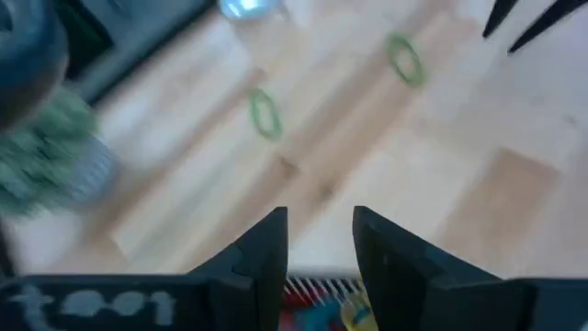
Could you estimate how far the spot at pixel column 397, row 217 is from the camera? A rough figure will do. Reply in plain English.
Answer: The spot at pixel column 397, row 217 has a depth from the camera of 25 cm.
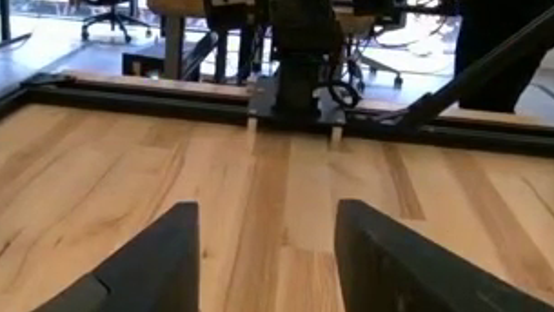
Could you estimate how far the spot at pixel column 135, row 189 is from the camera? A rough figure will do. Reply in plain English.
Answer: The spot at pixel column 135, row 189 has a depth from the camera of 56 cm.
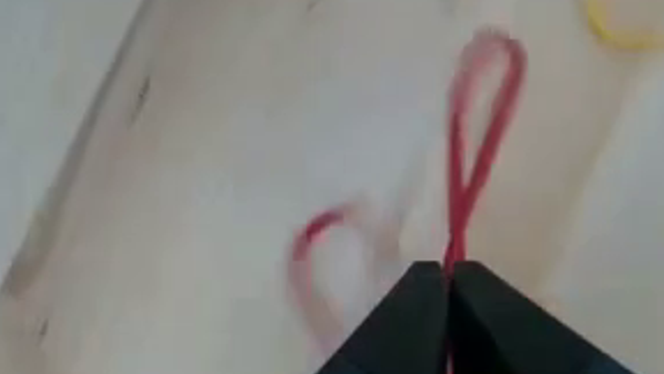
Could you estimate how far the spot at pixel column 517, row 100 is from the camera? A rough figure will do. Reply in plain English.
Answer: The spot at pixel column 517, row 100 has a depth from the camera of 19 cm.
